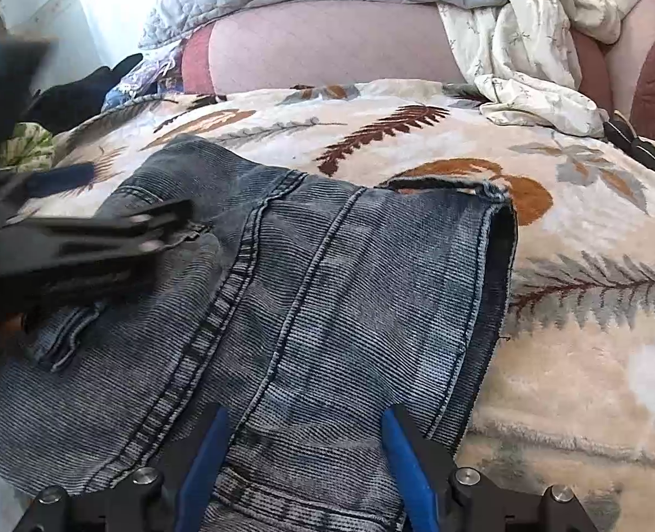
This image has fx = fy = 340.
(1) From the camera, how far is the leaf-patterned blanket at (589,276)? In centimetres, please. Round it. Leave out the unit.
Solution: 17
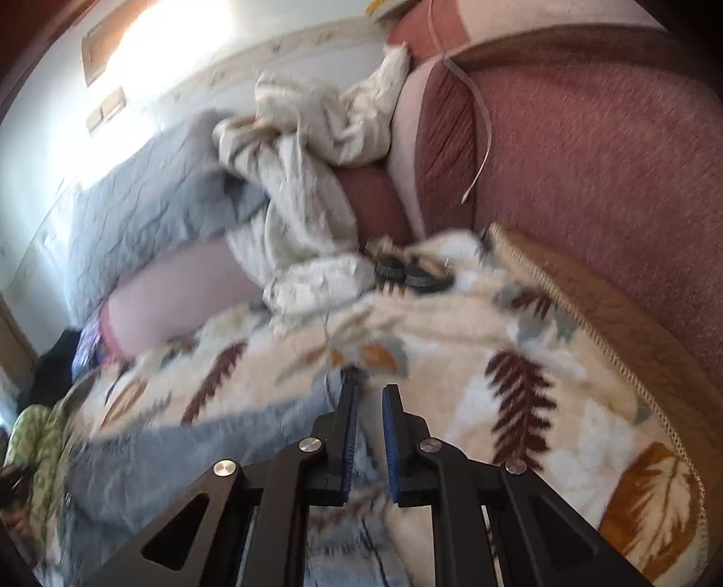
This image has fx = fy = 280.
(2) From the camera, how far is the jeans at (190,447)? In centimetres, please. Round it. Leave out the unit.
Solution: 25
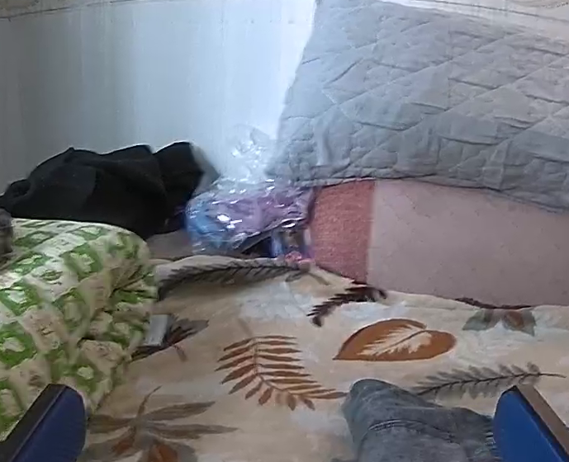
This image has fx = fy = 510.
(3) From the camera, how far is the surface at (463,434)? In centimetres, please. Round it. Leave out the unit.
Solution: 41
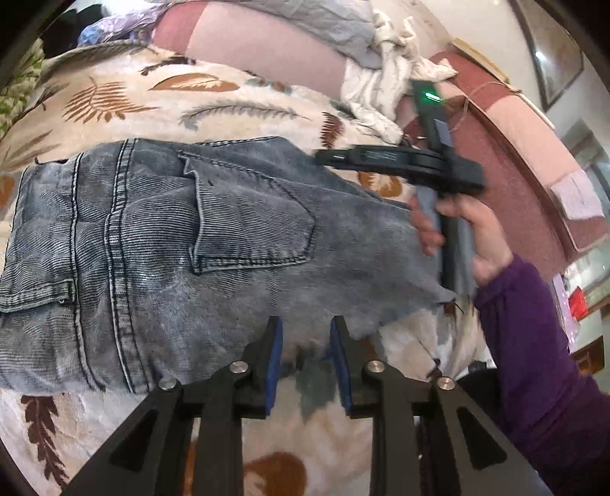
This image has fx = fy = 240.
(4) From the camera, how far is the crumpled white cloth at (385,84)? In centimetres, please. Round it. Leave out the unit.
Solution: 50
